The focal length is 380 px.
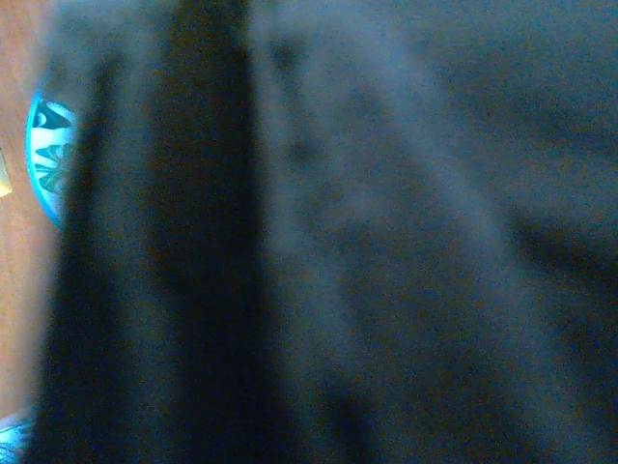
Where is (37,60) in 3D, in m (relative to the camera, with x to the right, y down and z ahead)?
(-0.139, -0.087, 0.188)

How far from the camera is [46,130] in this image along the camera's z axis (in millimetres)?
137

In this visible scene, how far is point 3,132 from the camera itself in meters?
0.18

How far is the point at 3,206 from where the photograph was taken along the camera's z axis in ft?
0.55

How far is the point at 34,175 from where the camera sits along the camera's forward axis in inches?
5.06

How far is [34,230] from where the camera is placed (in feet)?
0.54

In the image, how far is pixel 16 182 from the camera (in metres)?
0.17

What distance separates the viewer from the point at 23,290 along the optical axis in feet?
0.51

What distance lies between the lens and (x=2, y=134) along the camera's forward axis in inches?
7.01

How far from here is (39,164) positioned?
0.13m

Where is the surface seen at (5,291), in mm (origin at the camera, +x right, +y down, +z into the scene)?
(-130, 25, 157)
